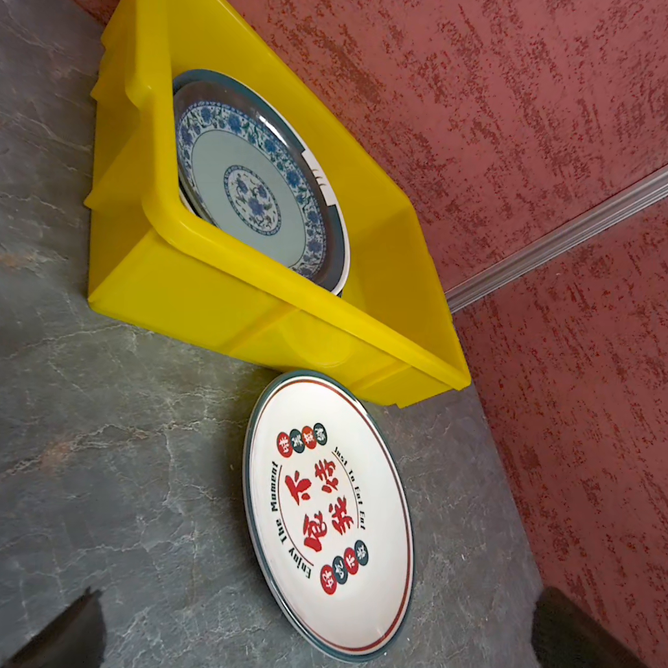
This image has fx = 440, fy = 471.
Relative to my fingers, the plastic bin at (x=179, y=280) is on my left.
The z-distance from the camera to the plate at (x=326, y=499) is 349 millimetres.
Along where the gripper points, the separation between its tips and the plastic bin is 171 millimetres.
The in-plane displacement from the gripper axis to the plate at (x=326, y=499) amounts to 8 millimetres right and 158 millimetres down.
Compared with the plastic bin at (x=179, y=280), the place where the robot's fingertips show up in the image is lower.
